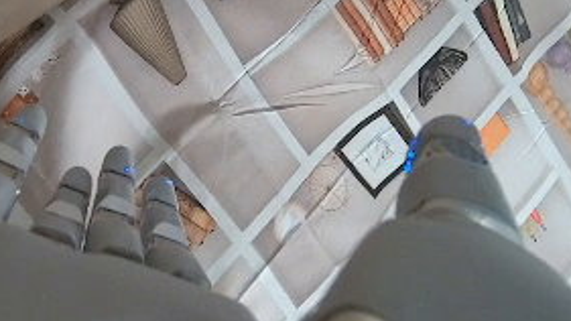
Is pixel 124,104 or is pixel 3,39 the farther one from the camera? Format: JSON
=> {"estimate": "pixel 124,104"}
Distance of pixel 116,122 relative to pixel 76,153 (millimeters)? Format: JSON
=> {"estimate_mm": 66}
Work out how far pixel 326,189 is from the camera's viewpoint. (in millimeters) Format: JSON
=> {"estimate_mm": 689}
